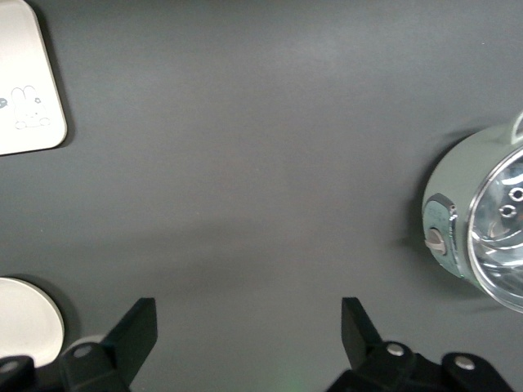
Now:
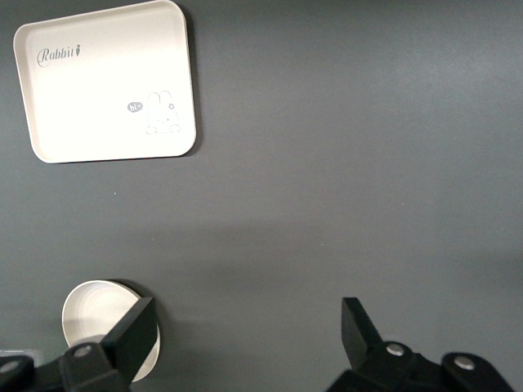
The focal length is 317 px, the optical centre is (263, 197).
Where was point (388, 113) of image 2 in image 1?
[234, 94]
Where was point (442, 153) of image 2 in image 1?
[282, 124]
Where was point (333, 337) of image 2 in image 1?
[220, 294]
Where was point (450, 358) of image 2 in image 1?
on the gripper
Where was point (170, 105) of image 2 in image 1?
[36, 99]
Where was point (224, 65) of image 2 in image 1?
[83, 59]
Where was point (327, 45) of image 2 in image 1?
[174, 36]
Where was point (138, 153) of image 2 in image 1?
[11, 149]
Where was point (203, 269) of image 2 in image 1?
[95, 252]
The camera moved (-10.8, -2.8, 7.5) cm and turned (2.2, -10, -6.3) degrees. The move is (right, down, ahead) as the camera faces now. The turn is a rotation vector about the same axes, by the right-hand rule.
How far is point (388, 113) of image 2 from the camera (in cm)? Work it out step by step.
In image 1: (234, 94)
Lens distortion: small
Without the rotation = (234, 94) rotated by (-2.2, 10, 6.3) degrees = (300, 108)
Shift in x = 300 - 388 = -88 px
Pixels from centre = 300 - 263 = 37 px
Depth = (focal length × move right - pixels from centre × move ahead) / shift = (317 × (-10.8) - 37 × 7.5) / (-88) = (-3423.6 - 277.5) / (-88) = -3701.1 / (-88) = 42.1 cm
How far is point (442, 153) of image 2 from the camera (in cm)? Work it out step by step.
In image 1: (282, 124)
Lens distortion: small
Without the rotation = (282, 124) rotated by (-2.2, 10, 6.3) degrees = (346, 140)
Shift in x = 346 - 442 = -96 px
Pixels from centre = 346 - 263 = 83 px
Depth = (focal length × move right - pixels from centre × move ahead) / shift = (317 × (-10.8) - 83 × 7.5) / (-96) = (-3423.6 - 622.5) / (-96) = -4046.1 / (-96) = 42.1 cm
